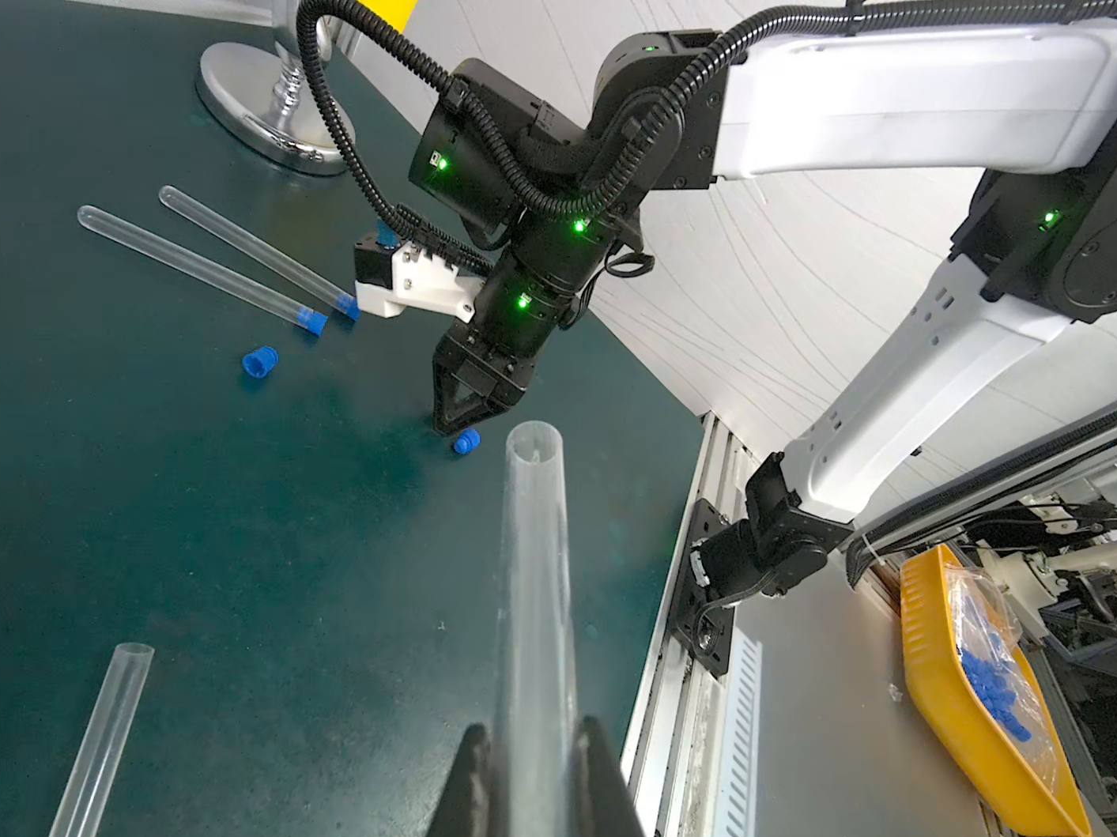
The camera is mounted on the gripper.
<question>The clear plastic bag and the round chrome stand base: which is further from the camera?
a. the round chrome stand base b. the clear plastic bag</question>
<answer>b</answer>
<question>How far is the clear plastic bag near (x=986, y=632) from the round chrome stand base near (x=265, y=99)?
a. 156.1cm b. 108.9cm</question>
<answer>b</answer>
